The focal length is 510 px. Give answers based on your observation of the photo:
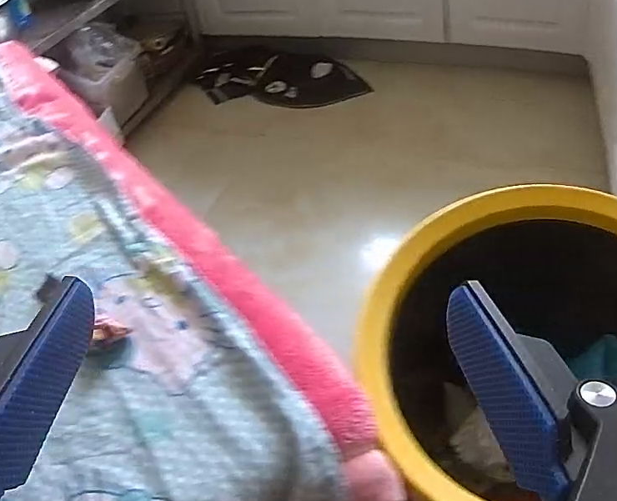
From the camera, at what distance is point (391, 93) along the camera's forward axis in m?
1.414

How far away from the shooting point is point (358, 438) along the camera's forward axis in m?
0.245

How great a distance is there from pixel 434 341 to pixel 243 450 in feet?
0.793

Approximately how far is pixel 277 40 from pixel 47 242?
1425 millimetres

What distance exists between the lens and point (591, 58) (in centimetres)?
116.3

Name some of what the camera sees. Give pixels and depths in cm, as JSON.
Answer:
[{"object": "yellow-rimmed bin", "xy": [549, 202], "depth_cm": 37.2}, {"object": "dark mat", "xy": [284, 80], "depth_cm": 151.0}]

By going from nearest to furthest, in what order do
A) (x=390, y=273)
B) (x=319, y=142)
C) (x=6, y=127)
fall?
(x=390, y=273), (x=6, y=127), (x=319, y=142)

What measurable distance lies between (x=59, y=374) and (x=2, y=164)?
1.354 ft

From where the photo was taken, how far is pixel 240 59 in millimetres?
1614

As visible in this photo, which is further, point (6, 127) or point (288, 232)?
point (288, 232)

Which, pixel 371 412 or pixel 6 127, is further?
pixel 6 127

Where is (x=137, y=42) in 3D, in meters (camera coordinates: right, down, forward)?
(-0.490, -0.585, 1.320)

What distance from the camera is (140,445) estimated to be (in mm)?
236

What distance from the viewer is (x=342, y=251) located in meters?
1.067

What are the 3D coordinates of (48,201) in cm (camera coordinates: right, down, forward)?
(-21.1, -3.4, 37.8)

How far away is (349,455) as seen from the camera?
241 millimetres

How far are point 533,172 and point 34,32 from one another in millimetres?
1299

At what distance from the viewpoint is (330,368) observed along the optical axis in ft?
0.875
